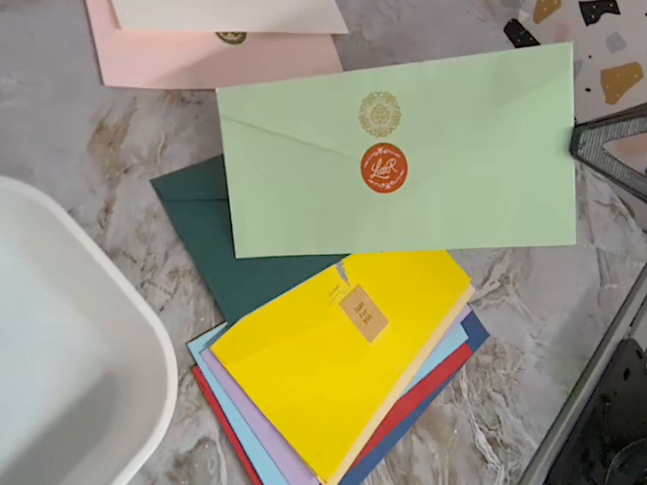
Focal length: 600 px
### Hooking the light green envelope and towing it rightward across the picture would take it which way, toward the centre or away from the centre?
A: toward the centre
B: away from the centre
B

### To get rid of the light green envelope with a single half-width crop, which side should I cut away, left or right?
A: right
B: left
A

